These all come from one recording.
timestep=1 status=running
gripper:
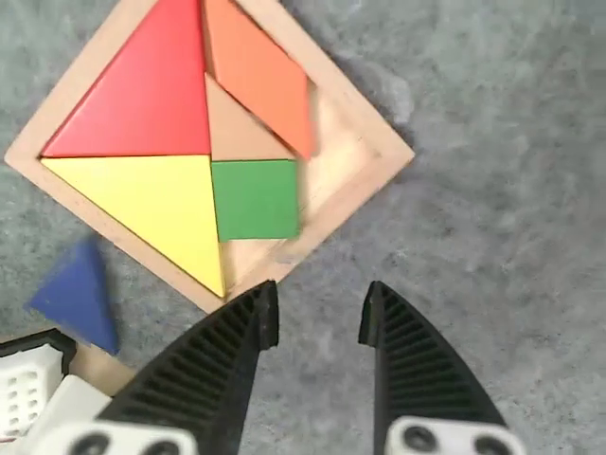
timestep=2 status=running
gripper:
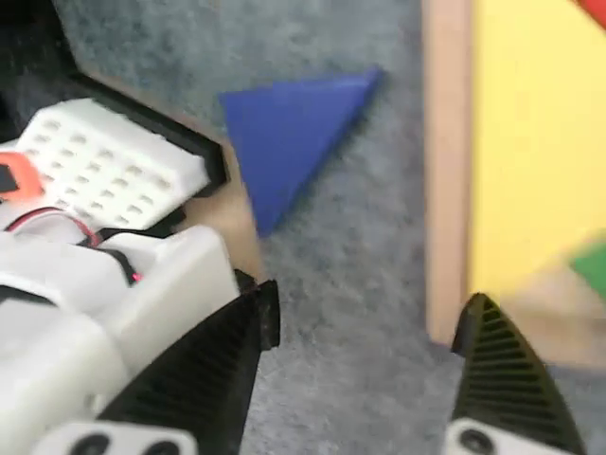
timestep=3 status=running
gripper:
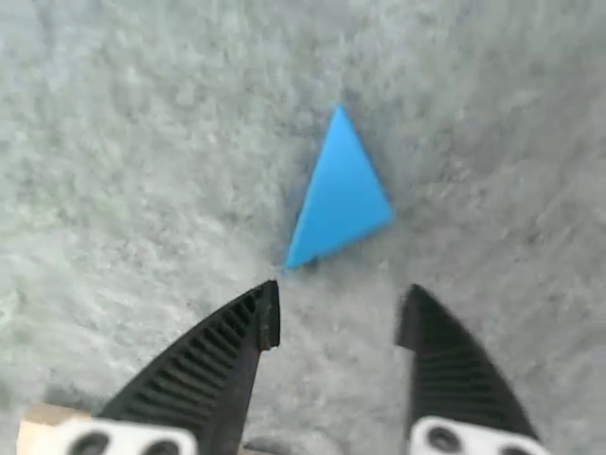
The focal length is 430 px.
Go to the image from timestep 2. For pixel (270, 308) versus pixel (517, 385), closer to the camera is pixel (517, 385).
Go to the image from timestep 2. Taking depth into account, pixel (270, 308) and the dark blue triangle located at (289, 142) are 4.8cm apart.
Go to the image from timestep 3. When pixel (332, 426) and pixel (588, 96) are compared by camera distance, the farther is pixel (332, 426).
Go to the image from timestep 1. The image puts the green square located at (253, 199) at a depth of 18.4cm.
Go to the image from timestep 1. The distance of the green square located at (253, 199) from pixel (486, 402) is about 12.6cm.
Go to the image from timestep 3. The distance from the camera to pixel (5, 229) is 12.9cm.
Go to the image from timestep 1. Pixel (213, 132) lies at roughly 17.4cm from the camera.
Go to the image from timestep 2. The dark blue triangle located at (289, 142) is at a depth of 12.5cm.
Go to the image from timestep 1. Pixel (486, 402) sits 8.4cm from the camera.
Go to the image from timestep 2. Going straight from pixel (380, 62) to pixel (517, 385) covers 8.4cm.
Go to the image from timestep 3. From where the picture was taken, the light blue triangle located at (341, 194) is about 11.5cm away.
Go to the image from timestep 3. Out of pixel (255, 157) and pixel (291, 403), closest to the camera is pixel (255, 157).
